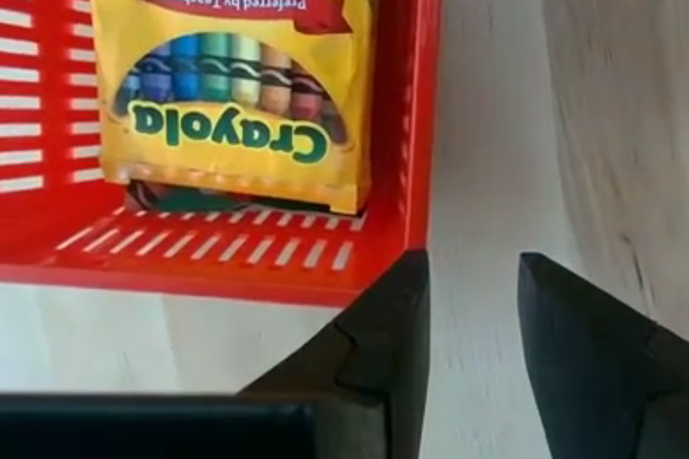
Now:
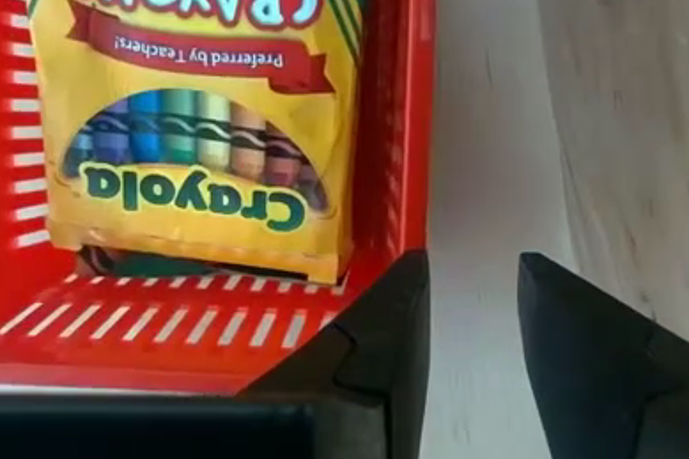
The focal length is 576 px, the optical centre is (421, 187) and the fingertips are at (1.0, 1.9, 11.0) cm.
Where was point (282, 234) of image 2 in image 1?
[306, 166]
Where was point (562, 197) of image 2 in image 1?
[554, 148]
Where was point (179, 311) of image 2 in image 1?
[213, 237]
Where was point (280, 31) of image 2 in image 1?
out of view
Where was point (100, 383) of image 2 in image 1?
[147, 287]
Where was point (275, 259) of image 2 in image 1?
[300, 190]
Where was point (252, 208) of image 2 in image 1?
[279, 141]
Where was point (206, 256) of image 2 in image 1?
[238, 188]
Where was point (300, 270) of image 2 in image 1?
[322, 201]
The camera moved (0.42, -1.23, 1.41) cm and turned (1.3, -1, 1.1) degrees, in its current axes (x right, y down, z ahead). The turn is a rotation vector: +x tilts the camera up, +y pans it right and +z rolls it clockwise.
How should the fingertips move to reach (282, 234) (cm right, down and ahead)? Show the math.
In image 1: (306, 166)
Lens distortion: small
With the camera's turn undone = (306, 166) rotated by (-1.3, 1, -1.1) degrees = (316, 181)
Parallax in y = 181 - 234 = -53 px
Pixels from centre = 181 - 187 = -6 px
Depth = (focal length * move down - pixels from centre * move ahead) / parallax = (576 * (-1.23) - (-6) * 1.41) / (-53) = (-708.48 - (-8.46)) / (-53) = -700.02 / (-53) = 13.2 cm
Right of the camera = (x - centre x) * depth / focal length = (282 - 421) * 13.2 / 576 = -3.2 cm
Down from the camera = (y - centre y) * depth / focal length = (234 - 187) * 13.2 / 576 = 1.1 cm
Offset = (right, down, depth) - fingertips = (-3.2, 1.1, 13.2) - (1.0, 1.9, 11.0) = (-4.2, -0.8, 2.2) cm
Between the fingers? no
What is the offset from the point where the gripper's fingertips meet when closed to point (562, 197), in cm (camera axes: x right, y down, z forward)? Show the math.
In image 1: (554, 148)
Lens distortion: small
With the camera's turn undone = (554, 148) rotated by (-1.3, 1, -1.1) degrees = (564, 158)
Parallax in y = 158 - 197 = -39 px
Pixels from centre = 158 - 187 = -29 px
Depth = (focal length * move down - pixels from centre * move ahead) / parallax = (576 * (-1.23) - (-29) * 1.41) / (-39) = (-708.48 - (-40.89)) / (-39) = -667.59 / (-39) = 17.1 cm
Right of the camera = (x - centre x) * depth / focal length = (562 - 421) * 17.1 / 576 = 4.2 cm
Down from the camera = (y - centre y) * depth / focal length = (197 - 187) * 17.1 / 576 = 0.3 cm
Offset = (right, down, depth) - fingertips = (4.2, 0.3, 17.1) - (1.0, 1.9, 11.0) = (3.2, -1.6, 6.1) cm
Between the fingers? no
